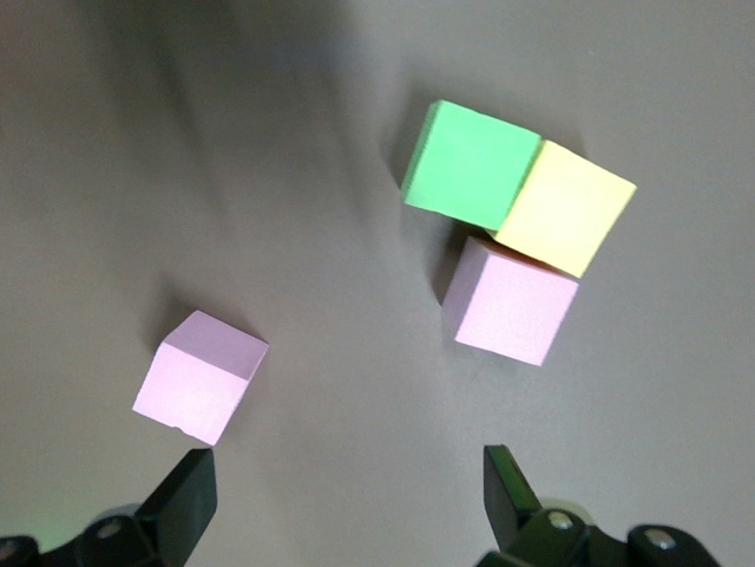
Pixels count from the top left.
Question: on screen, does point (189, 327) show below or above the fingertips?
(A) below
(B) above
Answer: B

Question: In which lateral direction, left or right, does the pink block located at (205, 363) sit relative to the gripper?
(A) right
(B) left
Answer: B

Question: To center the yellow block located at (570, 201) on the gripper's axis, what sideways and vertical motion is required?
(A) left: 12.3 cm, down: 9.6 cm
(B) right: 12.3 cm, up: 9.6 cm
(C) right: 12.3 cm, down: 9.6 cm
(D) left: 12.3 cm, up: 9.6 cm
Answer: B

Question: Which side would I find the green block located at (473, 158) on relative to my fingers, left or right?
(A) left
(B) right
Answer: B

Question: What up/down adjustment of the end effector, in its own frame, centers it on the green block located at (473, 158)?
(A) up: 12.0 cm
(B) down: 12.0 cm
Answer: A

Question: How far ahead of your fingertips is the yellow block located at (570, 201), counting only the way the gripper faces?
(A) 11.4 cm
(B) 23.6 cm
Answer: A

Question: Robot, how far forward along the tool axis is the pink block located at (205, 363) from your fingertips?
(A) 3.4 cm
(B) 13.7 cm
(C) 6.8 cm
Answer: B

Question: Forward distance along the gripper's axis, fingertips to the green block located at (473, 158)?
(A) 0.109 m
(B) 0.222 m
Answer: A

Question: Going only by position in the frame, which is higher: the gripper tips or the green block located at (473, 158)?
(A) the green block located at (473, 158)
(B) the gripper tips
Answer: A

